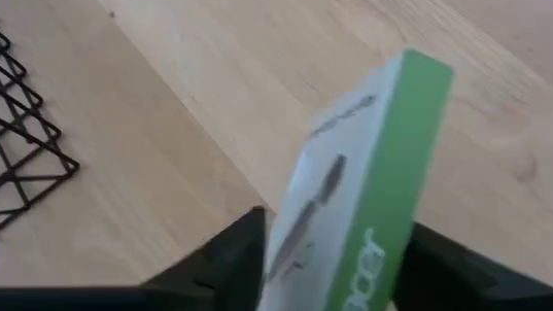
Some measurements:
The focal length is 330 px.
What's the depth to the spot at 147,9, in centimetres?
20.8 cm.
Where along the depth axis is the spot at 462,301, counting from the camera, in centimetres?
5.9 cm.
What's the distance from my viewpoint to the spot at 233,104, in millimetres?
181 mm.
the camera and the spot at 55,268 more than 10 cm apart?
Yep.
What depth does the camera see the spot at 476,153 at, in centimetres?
15.3 cm.
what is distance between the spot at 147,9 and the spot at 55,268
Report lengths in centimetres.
15.6 cm.
